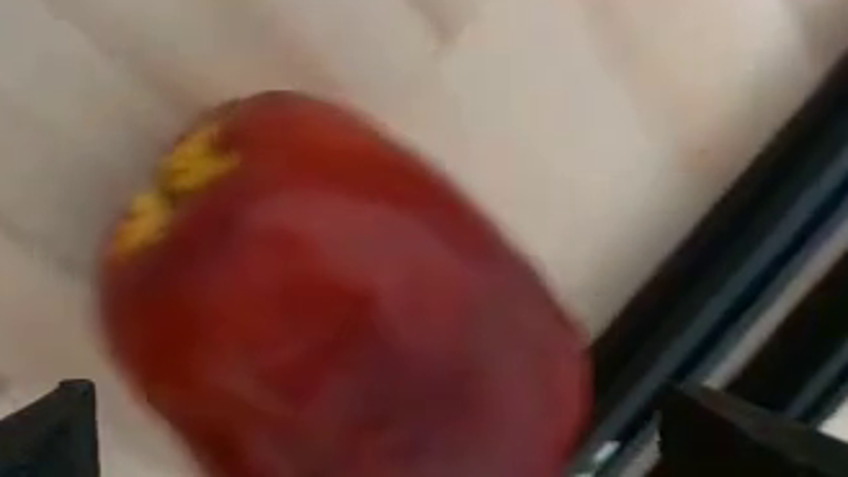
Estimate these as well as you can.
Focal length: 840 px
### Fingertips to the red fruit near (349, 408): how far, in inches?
0.8 inches.

